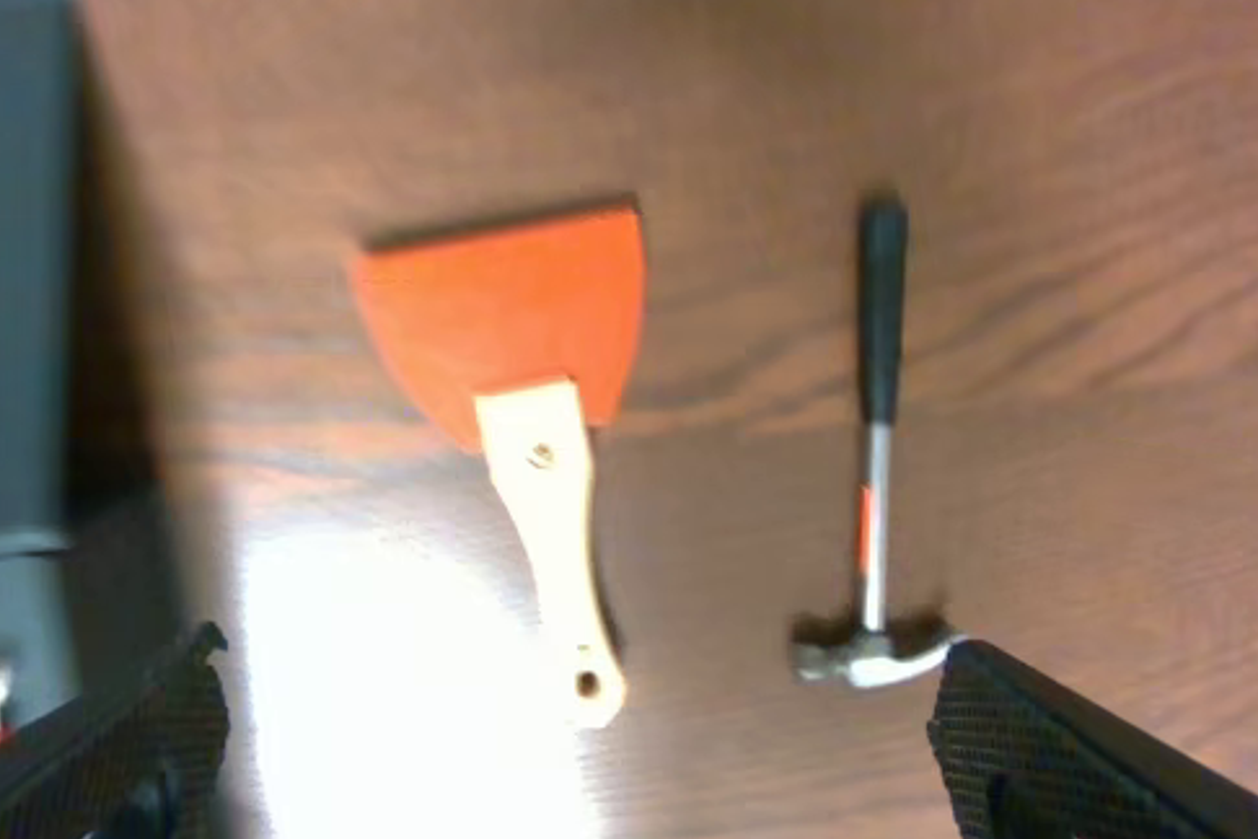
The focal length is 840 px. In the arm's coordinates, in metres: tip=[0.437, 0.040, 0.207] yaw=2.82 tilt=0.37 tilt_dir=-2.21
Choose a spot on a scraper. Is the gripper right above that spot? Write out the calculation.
Scraper: pixel (526, 384)
Spot straight below the gripper: (504, 453)
Error right in the image ≈ 0.008 m
Error up in the image ≈ 0.025 m
Image right, in the arm's axes = (cos(yaw), sin(yaw)) = (cos(2.82), sin(2.82)) = (-0.949, 0.316)
Image up, in the arm's axes = (-sin(yaw), cos(yaw)) = (-0.316, -0.949)
Move = error right × image right + error up × image up = 0.008 × (-0.949, 0.316) + 0.025 × (-0.316, -0.949) = (-0.015, -0.021) m
New position = tip + move = (0.437, 0.040) + (-0.015, -0.021) = (0.422, 0.019) m
Distance to move = √((-0.015)² + (-0.021)²) = 0.026 m
Lined up (within 0.02 m)? 0.026 ≥ 0.02, so no
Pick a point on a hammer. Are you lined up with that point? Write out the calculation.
Hammer: pixel (876, 459)
Spot straight below the gripper: (504, 453)
Error right in the image ≈ 0.139 m
Error up in the image ≈ -0.003 m
Image right, in the arm's axes = (cos(yaw), sin(yaw)) = (cos(2.82), sin(2.82)) = (-0.949, 0.316)
Image up, in the arm's axes = (-sin(yaw), cos(yaw)) = (-0.316, -0.949)
Move = error right × image right + error up × image up = 0.139 × (-0.949, 0.316) + (-0.003) × (-0.316, -0.949) = (-0.131, 0.047) m
New position = tip + move = (0.437, 0.040) + (-0.131, 0.047) = (0.306, 0.087) m
Distance to move = √((-0.131)² + 0.047²) = 0.139 m
Lined up (within 0.02 m)? 0.139 ≥ 0.02, so no
